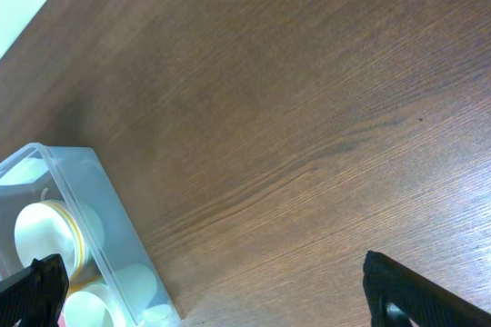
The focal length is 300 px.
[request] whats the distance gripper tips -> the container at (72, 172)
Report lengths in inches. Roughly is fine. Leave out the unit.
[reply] 13
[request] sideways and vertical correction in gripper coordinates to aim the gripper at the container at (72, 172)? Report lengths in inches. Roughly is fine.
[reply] left by 7 and down by 4
